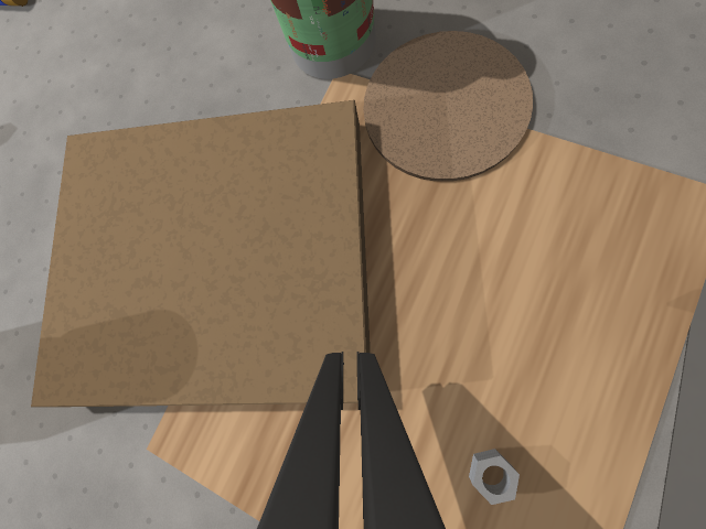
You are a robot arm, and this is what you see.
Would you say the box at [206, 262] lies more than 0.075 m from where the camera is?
yes

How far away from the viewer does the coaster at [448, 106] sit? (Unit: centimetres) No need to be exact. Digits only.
21

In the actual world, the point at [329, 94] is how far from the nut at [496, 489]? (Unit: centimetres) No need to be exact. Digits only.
24

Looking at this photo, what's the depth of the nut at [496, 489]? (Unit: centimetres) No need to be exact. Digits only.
16

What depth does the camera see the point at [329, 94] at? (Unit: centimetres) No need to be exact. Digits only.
22

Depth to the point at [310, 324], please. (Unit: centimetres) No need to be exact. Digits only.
17

